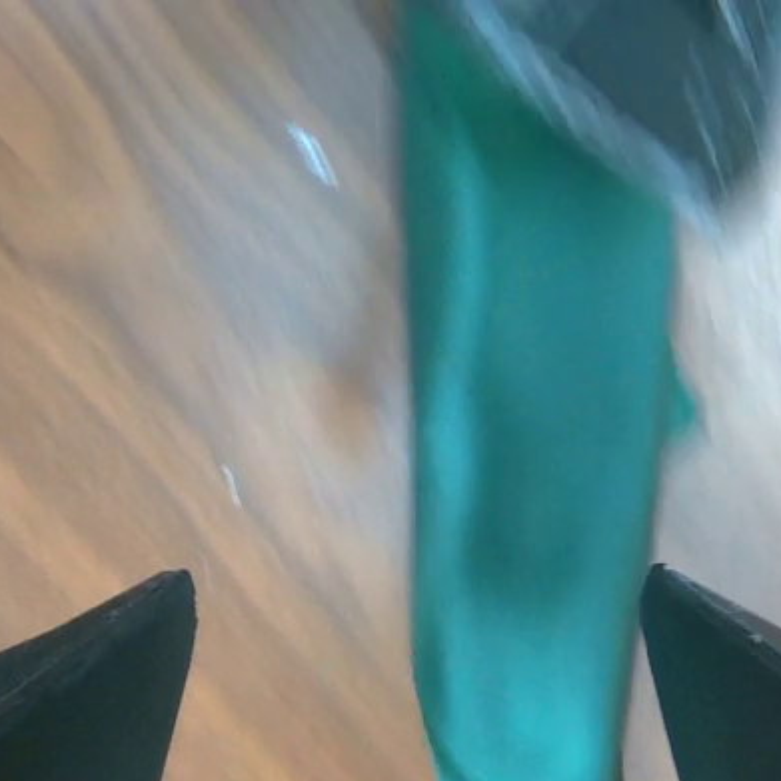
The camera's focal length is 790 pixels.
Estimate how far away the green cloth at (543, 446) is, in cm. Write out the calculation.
Real size ≈ 6.1 cm
Edges: (417, 450), (662, 444)
Size in pixels = √((662 - 417)² + (450 - 444)²) = 245 px
Depth = focal length × real size / size in pixels = 790 × 6.1 / 245 = 19.7 cm
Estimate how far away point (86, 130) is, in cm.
18.4
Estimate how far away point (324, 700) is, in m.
0.244
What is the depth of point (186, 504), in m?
0.222
